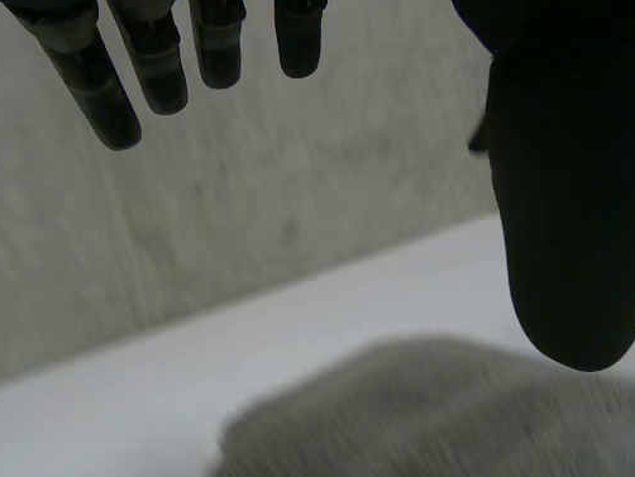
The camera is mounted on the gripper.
**Give me the depth of the point at x=70, y=295. No need to be exact.**
Seen from the camera, the point at x=70, y=295 lies at a depth of 21 inches.

**The point at x=232, y=346 — depth? No need to be exact.**
The depth of the point at x=232, y=346 is 19 inches.

**What depth does the camera see the point at x=423, y=261 at? No need to be exact.**
The camera is separated from the point at x=423, y=261 by 27 inches.

**Please compute the straight-line distance between the point at x=435, y=63 and the point at x=448, y=263. No need to be exact.**
The point at x=448, y=263 lies at a distance from the point at x=435, y=63 of about 14 inches.

**distance from camera to the point at x=474, y=172? No need to be exact.**
In camera coordinates, the point at x=474, y=172 has a depth of 35 inches.

**In this picture, how far from the camera is the point at x=448, y=263? No need to be exact.**
The z-distance from the camera to the point at x=448, y=263 is 26 inches.

